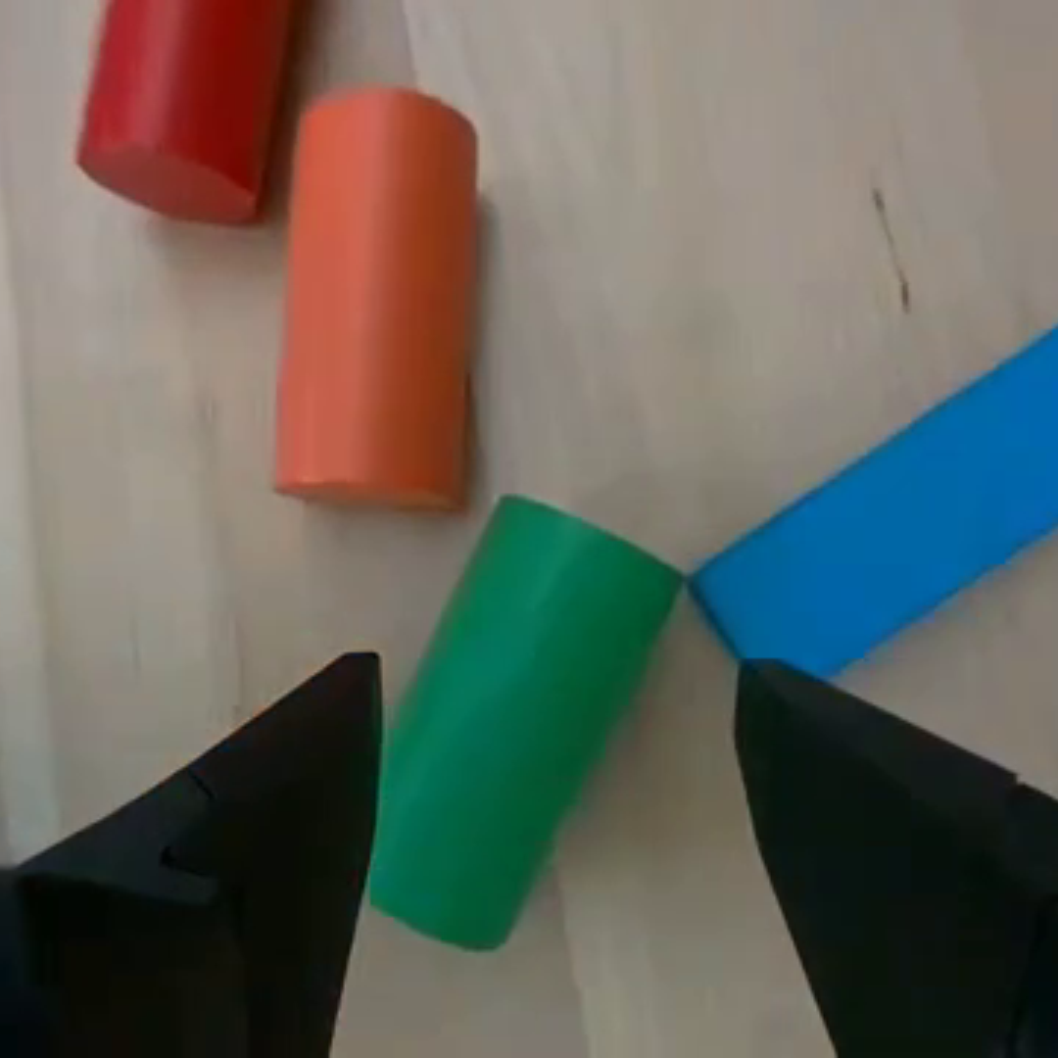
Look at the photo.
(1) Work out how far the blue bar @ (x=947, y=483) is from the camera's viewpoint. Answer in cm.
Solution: 13.7 centimeters
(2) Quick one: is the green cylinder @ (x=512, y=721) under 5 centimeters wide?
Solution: Yes
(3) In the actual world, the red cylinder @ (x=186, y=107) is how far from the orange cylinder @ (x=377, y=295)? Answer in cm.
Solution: 4.4 centimeters
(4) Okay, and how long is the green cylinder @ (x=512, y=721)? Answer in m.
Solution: 0.061 meters
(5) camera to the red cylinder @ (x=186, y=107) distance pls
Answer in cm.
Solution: 14.6 centimeters
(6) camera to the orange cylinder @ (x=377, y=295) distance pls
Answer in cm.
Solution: 13.8 centimeters
